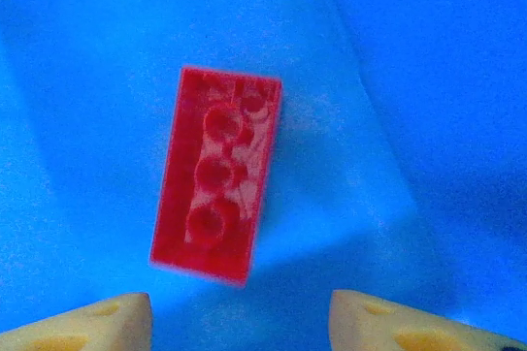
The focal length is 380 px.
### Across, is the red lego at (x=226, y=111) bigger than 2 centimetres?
Yes

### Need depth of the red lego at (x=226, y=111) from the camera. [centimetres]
Close to 12.0 centimetres.

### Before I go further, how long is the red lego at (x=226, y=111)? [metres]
Roughly 0.063 metres.

